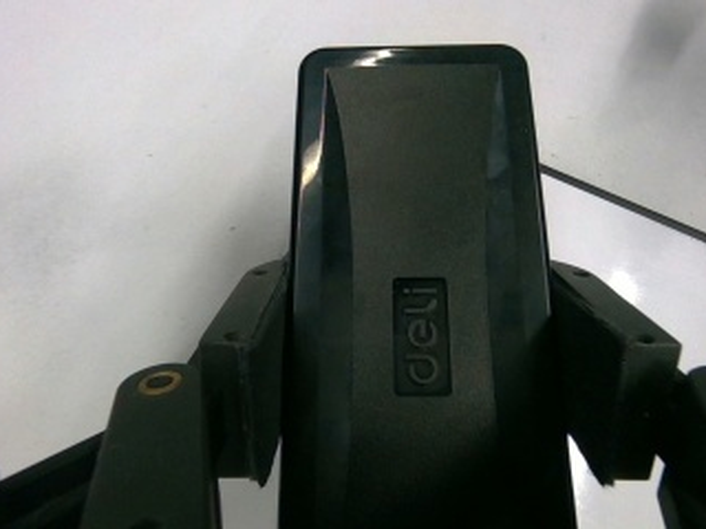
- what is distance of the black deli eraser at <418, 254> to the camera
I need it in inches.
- 3.2 inches
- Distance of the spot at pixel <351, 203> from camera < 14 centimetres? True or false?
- True
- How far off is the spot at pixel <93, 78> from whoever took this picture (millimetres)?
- 195 millimetres
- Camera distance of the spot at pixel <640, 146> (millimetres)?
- 182 millimetres
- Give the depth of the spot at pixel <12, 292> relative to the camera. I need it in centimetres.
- 16.3 centimetres
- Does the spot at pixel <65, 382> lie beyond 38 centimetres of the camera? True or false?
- False
